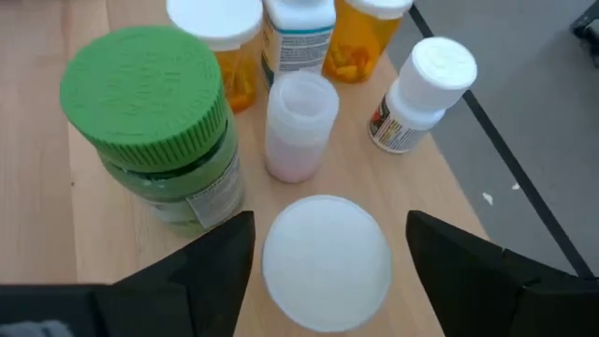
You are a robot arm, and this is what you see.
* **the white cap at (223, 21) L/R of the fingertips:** left
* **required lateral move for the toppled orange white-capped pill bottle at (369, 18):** right
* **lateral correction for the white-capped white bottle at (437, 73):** right
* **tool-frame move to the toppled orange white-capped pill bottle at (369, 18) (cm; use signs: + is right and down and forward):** [2.9, -7.7, 10.0]
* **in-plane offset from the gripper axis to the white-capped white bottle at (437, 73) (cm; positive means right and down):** [6.1, -4.7]
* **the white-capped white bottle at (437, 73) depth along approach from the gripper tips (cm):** 6.9
